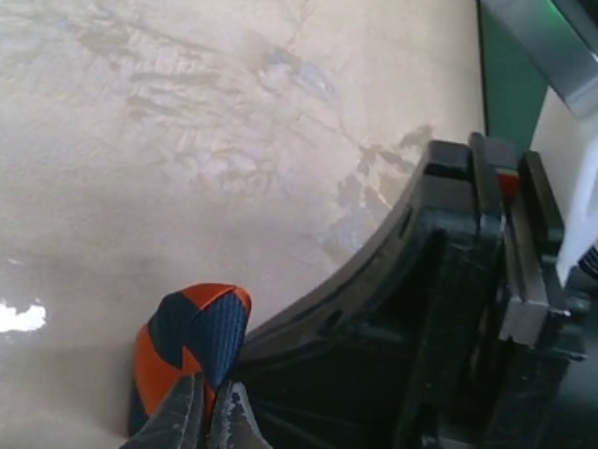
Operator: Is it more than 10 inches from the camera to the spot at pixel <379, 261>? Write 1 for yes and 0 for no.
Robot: 0
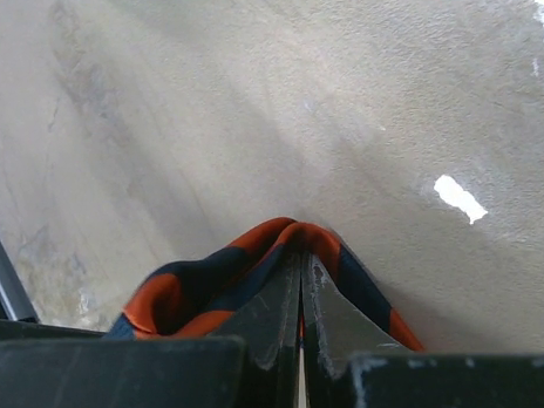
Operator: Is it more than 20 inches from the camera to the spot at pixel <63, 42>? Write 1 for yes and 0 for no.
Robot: 0
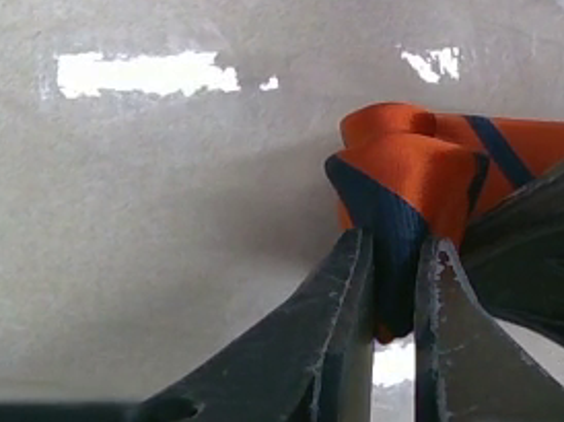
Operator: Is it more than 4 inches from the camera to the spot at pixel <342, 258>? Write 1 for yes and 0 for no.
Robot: 1
